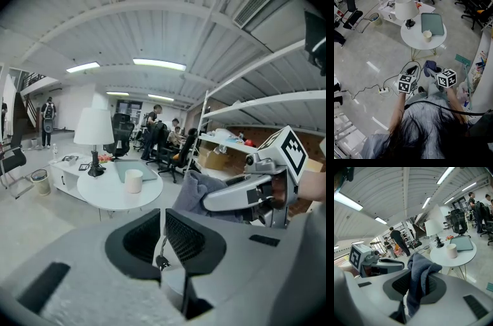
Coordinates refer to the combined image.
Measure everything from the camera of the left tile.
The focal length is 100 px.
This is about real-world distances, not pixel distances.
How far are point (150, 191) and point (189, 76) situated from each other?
3205mm

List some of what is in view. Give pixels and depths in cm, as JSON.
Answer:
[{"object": "mug", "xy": [134, 181], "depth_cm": 41.6}]

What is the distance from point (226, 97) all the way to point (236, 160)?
3.610ft

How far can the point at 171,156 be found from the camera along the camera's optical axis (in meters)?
2.022

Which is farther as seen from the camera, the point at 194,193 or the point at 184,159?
the point at 184,159

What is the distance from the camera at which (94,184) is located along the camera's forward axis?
0.409 m

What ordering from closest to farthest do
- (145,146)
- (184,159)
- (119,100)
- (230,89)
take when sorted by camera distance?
(230,89)
(184,159)
(145,146)
(119,100)

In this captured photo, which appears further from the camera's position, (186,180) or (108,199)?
(108,199)

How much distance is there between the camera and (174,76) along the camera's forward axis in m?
2.433

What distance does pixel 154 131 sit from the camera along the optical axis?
208.0 centimetres

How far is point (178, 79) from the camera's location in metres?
2.597

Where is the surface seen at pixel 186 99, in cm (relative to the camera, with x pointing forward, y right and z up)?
(391.9, 108.2, 293.5)

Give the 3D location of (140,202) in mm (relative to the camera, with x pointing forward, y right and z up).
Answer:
(384, -95, -169)

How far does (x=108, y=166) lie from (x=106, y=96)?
5614 millimetres

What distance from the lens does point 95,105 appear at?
354.2 cm

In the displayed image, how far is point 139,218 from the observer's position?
80 mm

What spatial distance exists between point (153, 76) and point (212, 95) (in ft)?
8.284

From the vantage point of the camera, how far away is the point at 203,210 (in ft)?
0.406
